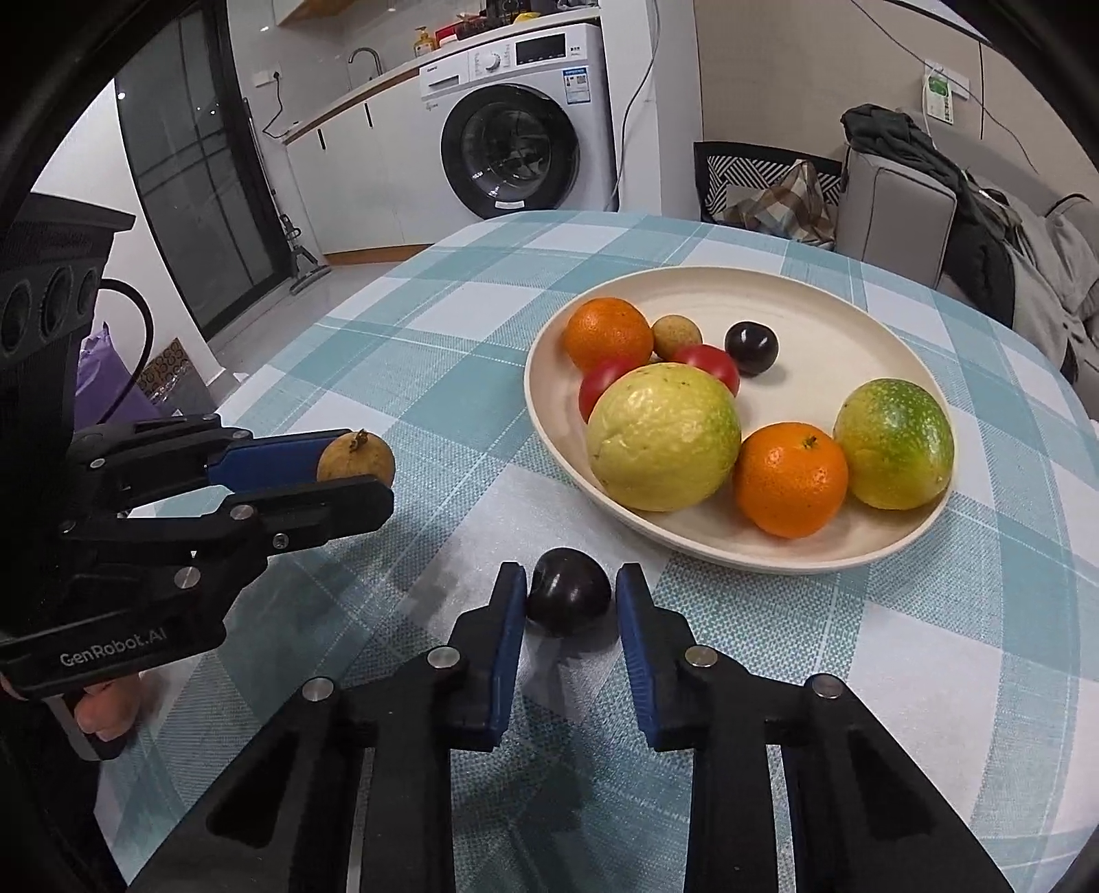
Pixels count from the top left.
**Question:** If the small tan fruit near (352, 454) were nudged slightly to the left in the image, would the gap between it and the green fruit near (665, 426) in the photo shrink?
**Answer:** no

**Question:** If the camera swivels sideways, in which direction, left or right, is the cream plate near (833, 348) lost before it is ever centred?
**Answer:** left

**Question:** Filling the blank in 'the green fruit near (665, 426) is to the ___ of the small tan fruit near (352, 454)', which word makes it false, left or right?
**Answer:** left

